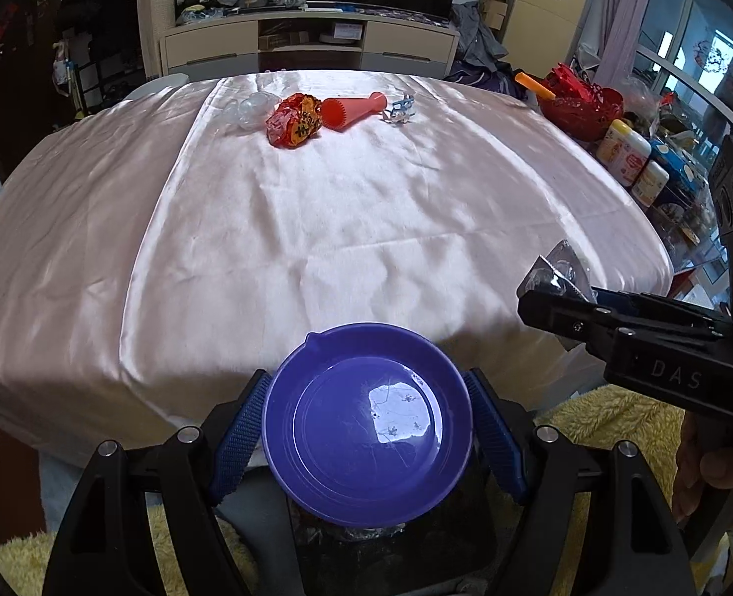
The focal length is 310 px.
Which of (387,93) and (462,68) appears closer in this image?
(387,93)

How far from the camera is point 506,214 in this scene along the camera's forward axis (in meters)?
0.245

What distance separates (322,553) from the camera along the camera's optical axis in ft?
1.126

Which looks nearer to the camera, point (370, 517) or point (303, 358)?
point (370, 517)

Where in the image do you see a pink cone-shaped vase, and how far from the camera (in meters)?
(351,112), 0.283 meters

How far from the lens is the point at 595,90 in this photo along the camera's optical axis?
45.0cm

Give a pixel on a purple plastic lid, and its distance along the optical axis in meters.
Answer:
(367, 424), 0.103 meters

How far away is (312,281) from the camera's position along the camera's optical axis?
178 mm

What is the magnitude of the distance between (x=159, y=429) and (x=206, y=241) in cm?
14.8

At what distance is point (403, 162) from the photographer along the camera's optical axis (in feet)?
0.882

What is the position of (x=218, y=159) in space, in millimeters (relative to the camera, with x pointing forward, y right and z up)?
(240, -138, 128)

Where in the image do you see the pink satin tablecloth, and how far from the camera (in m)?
(344,212), 0.216 m

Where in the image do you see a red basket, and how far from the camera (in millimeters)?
(580, 107), 393 millimeters

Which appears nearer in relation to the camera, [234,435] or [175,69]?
[234,435]

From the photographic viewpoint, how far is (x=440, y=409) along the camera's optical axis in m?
0.105

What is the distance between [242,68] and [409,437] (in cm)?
163.4

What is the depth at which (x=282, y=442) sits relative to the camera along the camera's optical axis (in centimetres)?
9.6

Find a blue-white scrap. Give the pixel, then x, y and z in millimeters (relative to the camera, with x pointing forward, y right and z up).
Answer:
[401,110], at (310, 41, 220)

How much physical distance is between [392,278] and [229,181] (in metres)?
0.159

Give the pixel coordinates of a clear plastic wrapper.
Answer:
(249, 107)

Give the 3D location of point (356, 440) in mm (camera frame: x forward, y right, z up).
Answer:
(99, -4, -50)

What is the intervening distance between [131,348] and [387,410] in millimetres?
143

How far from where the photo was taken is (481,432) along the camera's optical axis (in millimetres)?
93
